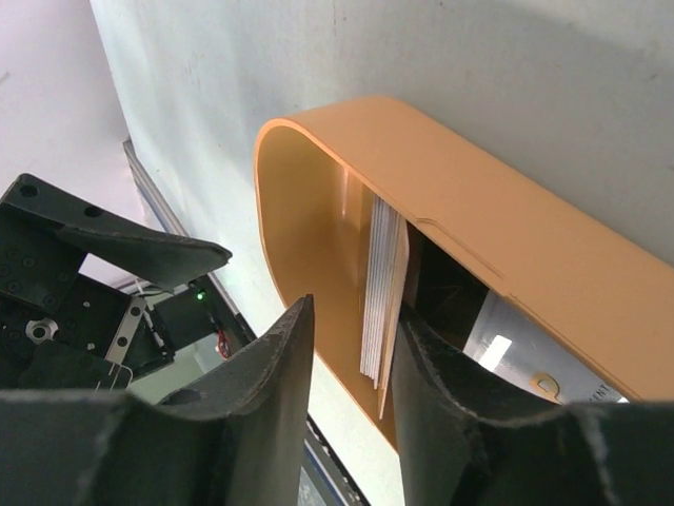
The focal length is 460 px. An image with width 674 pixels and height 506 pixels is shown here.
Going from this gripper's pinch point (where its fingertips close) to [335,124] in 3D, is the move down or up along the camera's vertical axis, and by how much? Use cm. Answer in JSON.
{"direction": "up", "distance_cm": 5.3}

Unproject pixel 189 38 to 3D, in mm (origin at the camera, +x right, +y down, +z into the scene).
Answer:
(-96, -139, 297)

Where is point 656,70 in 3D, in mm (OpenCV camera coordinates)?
(63, -36, 86)

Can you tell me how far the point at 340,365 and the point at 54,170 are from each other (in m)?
0.650

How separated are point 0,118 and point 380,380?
0.639m

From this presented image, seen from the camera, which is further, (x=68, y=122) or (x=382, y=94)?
(x=68, y=122)

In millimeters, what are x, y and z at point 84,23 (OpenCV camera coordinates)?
(-307, -279, 561)

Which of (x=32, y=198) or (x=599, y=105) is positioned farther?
(x=32, y=198)

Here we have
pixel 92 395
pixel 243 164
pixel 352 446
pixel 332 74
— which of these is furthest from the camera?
pixel 352 446

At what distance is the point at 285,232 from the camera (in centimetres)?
18.6

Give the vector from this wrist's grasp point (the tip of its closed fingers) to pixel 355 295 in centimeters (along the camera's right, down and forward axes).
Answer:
(0.4, 0.2, 4.8)

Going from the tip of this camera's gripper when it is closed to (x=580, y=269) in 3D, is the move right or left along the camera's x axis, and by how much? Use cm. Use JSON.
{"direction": "right", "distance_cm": 4.5}

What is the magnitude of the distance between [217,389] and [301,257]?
12.0cm

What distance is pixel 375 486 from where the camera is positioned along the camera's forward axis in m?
0.342

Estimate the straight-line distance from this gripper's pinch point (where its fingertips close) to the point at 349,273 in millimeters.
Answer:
51

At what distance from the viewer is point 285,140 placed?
15.0cm

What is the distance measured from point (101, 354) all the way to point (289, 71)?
0.199m

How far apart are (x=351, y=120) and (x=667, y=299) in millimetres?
88

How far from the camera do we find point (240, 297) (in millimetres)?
463

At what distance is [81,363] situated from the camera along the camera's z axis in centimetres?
25.3

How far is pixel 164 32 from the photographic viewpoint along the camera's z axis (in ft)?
1.092

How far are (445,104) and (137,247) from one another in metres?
0.187

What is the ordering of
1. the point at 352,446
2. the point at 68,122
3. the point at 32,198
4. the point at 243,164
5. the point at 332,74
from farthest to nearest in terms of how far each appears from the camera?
the point at 68,122
the point at 352,446
the point at 243,164
the point at 32,198
the point at 332,74

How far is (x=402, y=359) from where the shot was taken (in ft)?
0.333

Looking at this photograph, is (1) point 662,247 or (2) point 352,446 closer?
(1) point 662,247

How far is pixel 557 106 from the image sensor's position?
0.107 metres

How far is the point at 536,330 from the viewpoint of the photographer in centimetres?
11.0
